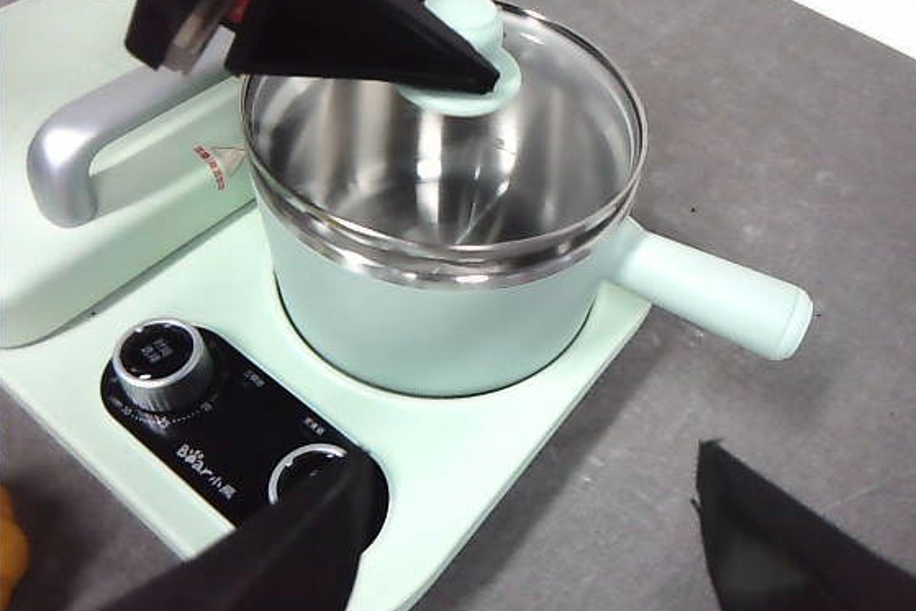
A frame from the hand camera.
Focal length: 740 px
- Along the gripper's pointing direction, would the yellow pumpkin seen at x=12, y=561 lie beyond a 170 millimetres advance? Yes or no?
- No.
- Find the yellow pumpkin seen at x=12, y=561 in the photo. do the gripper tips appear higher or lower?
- Higher.
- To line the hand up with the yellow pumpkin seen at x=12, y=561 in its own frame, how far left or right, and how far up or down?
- Left: 20.1 centimetres, down: 12.8 centimetres.
